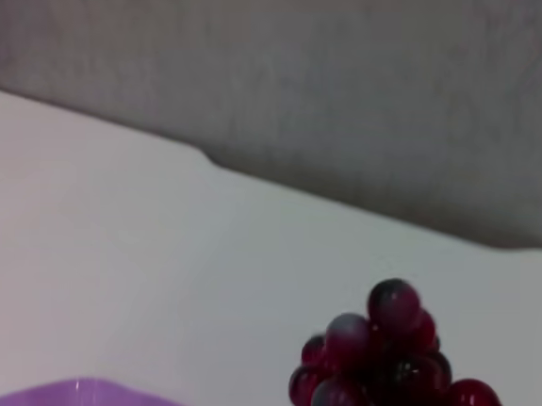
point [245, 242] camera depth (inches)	21.4
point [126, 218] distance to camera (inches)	22.8
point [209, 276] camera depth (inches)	19.9
